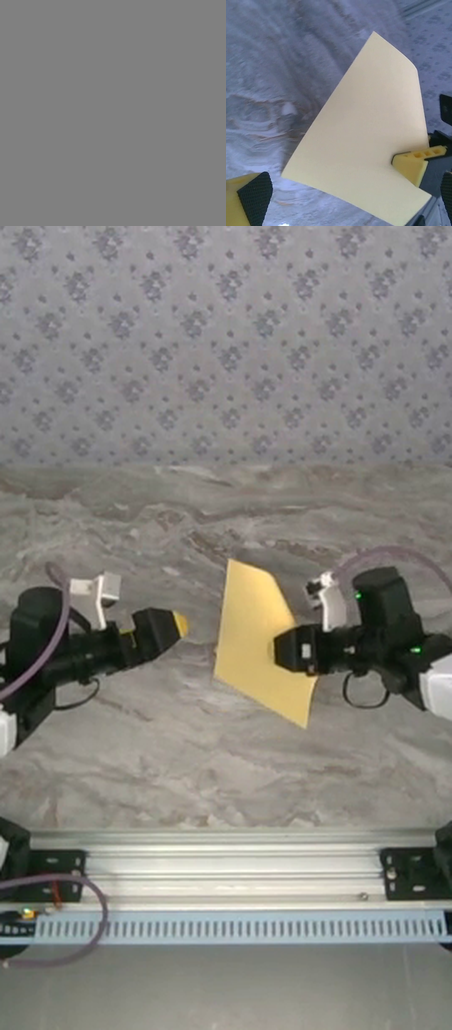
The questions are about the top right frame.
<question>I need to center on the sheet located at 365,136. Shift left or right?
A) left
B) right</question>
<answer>B)</answer>
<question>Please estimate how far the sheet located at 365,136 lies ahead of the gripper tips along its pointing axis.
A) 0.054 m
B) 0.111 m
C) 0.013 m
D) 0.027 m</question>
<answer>B)</answer>
